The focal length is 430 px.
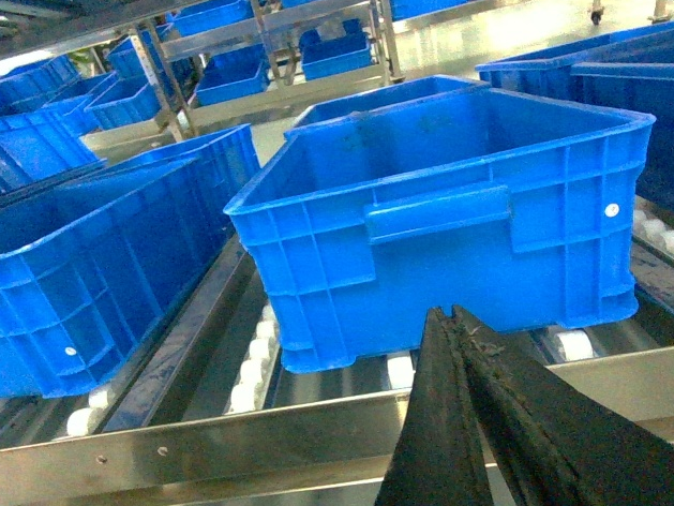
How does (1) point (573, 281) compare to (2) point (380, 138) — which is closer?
(1) point (573, 281)

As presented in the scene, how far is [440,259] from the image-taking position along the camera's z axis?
13.66 inches

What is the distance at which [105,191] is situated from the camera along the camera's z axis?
0.765m

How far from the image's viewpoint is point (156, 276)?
54.6 cm

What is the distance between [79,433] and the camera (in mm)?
402

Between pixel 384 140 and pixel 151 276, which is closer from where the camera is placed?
pixel 151 276

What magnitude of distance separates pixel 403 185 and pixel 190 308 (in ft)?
1.165

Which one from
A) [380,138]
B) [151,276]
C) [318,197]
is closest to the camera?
[318,197]

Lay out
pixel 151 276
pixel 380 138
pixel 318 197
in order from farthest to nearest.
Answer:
pixel 380 138
pixel 151 276
pixel 318 197

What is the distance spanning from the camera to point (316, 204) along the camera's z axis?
321 mm

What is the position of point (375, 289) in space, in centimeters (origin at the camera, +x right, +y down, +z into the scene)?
(3.3, 3.1, 36.3)

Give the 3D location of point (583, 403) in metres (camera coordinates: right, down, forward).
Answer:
(0.038, 0.023, 0.065)

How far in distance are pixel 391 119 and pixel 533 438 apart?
0.704m

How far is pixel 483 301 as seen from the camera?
1.193ft

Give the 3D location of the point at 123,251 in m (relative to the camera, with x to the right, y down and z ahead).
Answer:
(-0.241, -0.002, 0.487)

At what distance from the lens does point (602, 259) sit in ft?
1.108

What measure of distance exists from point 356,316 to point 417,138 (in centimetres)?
44.9

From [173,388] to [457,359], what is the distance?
40.7 centimetres

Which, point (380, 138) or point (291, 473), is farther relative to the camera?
point (380, 138)

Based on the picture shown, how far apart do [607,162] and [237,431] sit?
0.351 m

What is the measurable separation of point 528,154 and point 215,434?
1.079 ft

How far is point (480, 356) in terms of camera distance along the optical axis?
0.076 meters

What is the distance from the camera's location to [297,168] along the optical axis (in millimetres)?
635
